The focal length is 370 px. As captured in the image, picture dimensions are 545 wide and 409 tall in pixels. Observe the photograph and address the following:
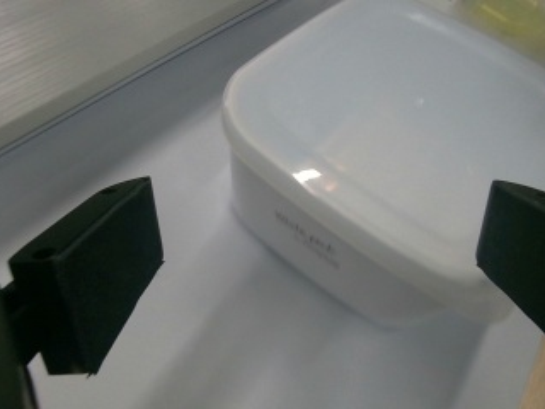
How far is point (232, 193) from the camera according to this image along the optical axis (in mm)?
174

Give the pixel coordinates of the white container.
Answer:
(394,161)

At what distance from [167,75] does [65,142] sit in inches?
2.65

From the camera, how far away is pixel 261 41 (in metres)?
0.24

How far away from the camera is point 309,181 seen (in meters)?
0.11

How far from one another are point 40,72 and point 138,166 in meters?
0.07

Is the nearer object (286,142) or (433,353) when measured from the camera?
(286,142)

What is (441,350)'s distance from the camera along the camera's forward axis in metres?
0.15

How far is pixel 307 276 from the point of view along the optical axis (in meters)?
0.16

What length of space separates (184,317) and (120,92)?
0.428 ft

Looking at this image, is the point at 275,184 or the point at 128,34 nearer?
the point at 275,184

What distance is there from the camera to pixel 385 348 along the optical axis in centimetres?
14.7

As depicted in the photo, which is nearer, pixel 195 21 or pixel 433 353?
pixel 433 353

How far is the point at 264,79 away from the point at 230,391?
0.11 metres

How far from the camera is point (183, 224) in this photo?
16.8 cm

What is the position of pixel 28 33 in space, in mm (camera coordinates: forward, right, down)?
(202, -129, -91)

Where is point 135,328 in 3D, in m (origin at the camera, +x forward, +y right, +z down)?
(0.143, -0.052, 0.047)

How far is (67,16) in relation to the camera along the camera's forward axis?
0.698 ft
